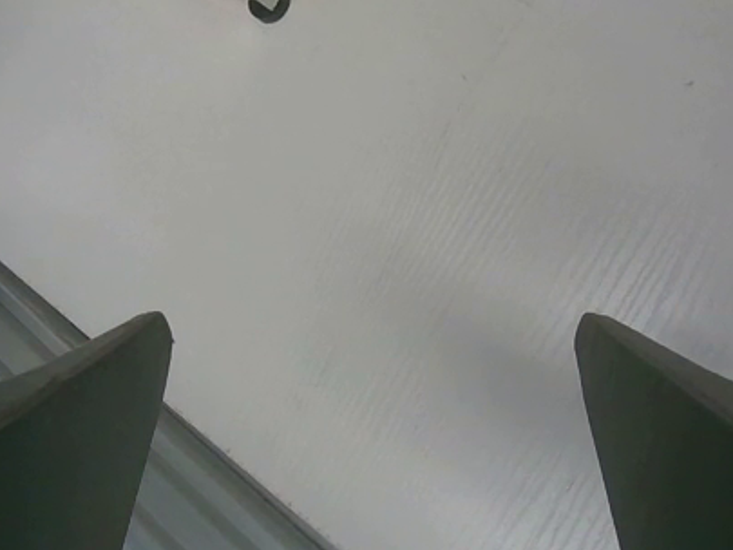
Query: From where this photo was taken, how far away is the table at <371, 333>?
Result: Roughly 34.1 cm.
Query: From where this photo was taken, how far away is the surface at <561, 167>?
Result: Roughly 30.7 cm.
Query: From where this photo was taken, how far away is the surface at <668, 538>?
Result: Roughly 10.4 cm.
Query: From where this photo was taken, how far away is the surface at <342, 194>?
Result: Roughly 35.5 cm.
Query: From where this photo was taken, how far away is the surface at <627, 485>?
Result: Roughly 12.1 cm.
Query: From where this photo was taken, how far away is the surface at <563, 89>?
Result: Roughly 31.0 cm.
